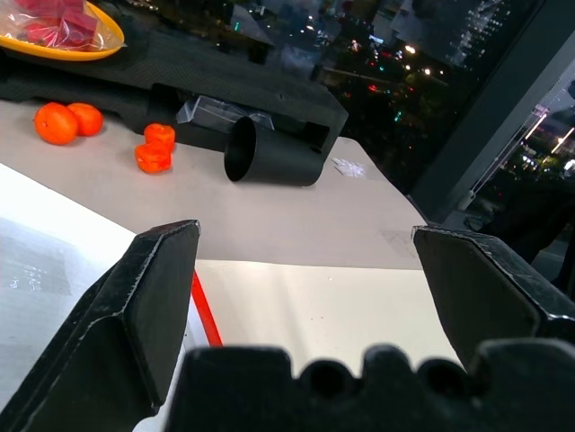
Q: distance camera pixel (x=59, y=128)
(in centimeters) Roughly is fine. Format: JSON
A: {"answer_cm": 35}
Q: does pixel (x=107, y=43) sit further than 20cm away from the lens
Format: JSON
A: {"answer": true}
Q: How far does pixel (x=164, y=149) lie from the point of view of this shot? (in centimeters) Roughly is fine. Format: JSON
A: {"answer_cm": 39}
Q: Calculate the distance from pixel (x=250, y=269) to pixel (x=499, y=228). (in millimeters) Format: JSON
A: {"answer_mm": 834}
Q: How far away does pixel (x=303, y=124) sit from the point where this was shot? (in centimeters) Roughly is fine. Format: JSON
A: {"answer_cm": 51}
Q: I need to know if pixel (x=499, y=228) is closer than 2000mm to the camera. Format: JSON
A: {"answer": true}
